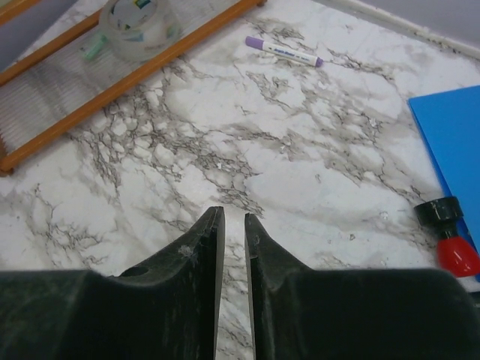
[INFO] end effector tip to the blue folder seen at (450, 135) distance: 12.9in
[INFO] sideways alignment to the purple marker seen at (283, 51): 2.7in right
